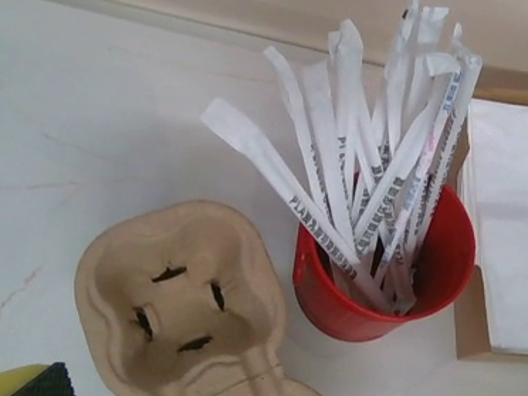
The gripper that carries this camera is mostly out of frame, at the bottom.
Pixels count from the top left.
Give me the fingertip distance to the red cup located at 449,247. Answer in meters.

0.273m

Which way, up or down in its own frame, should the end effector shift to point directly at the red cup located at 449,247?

down

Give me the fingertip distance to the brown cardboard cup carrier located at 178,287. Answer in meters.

0.271m

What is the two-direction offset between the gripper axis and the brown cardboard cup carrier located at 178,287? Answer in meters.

0.102m to the left / 0.134m down

